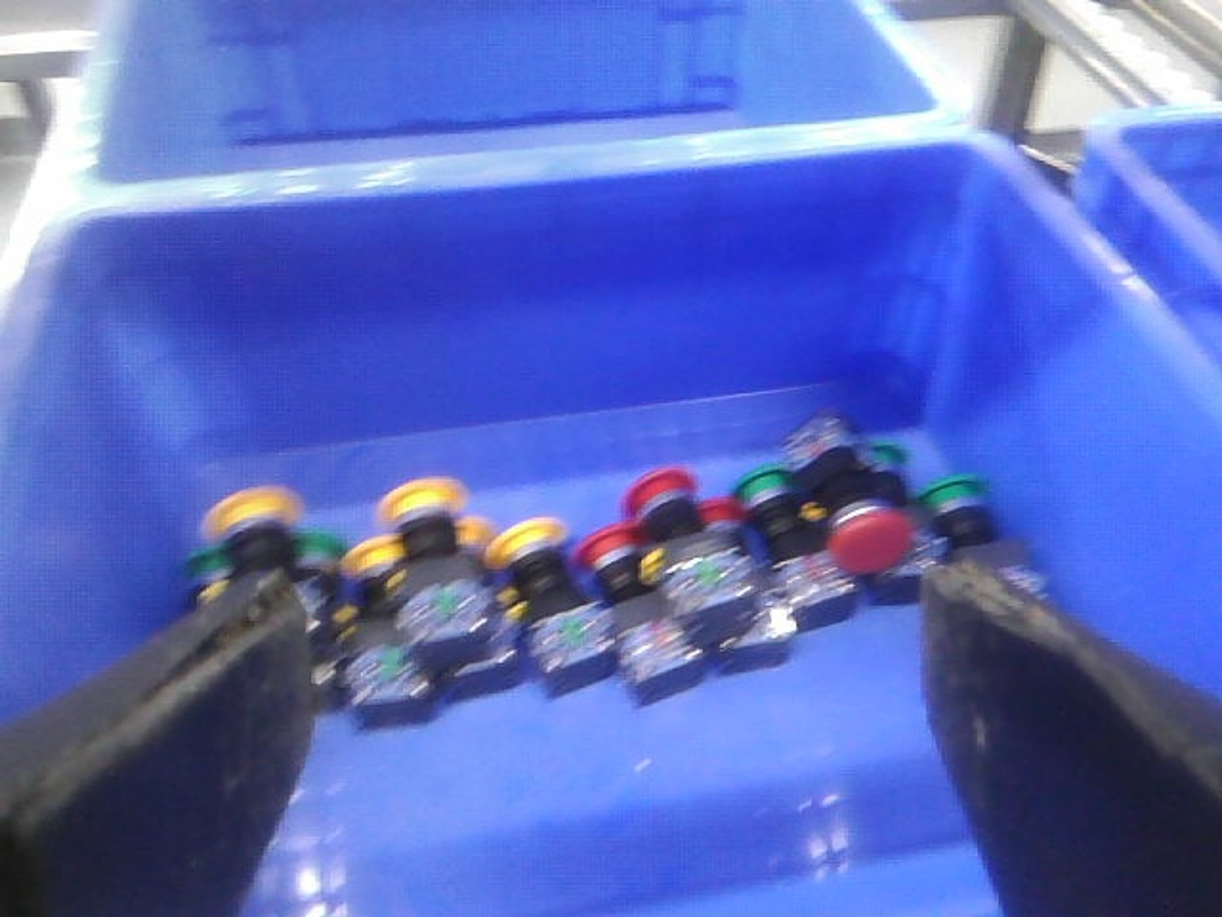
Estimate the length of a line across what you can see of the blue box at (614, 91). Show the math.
Physical size ≈ 41.6 cm
Edge pixels: (90, 91), (944, 91)
Size in pixels = 944 - 90 = 854 px
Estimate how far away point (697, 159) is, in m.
0.43
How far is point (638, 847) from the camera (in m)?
0.38
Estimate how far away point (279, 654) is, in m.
0.10
